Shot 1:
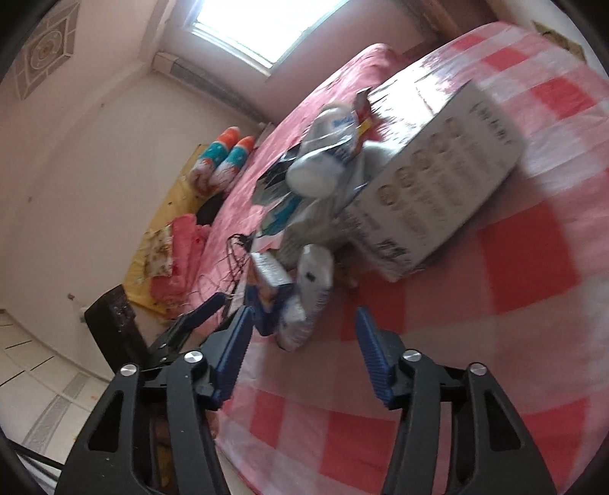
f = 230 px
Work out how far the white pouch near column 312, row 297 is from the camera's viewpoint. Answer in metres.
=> about 0.151 m
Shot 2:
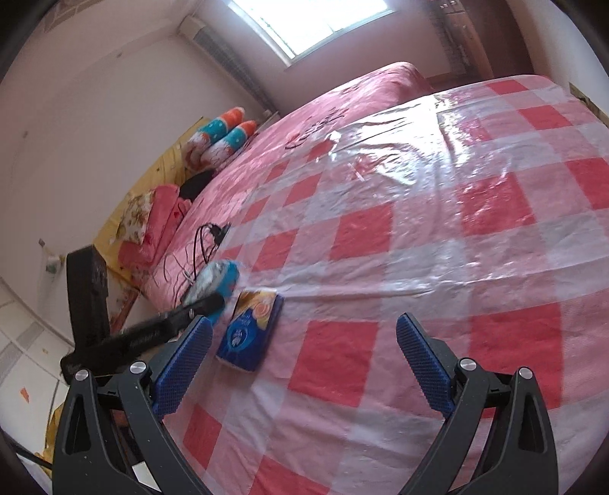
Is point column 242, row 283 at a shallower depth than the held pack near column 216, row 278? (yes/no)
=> no
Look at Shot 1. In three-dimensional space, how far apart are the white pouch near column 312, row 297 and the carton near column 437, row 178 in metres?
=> about 0.104 m
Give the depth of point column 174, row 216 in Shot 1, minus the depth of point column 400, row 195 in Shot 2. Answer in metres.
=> 1.842 m
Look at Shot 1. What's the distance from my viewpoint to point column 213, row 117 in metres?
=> about 2.549 m
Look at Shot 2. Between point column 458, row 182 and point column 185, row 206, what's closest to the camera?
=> point column 458, row 182
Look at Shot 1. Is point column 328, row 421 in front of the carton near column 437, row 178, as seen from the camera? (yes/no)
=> no
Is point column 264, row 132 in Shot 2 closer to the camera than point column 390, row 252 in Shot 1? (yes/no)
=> no
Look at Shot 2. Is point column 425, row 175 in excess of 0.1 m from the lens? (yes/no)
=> yes
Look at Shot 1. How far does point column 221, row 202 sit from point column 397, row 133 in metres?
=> about 1.991 m
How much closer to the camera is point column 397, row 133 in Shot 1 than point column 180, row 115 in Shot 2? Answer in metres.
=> 1.804 m
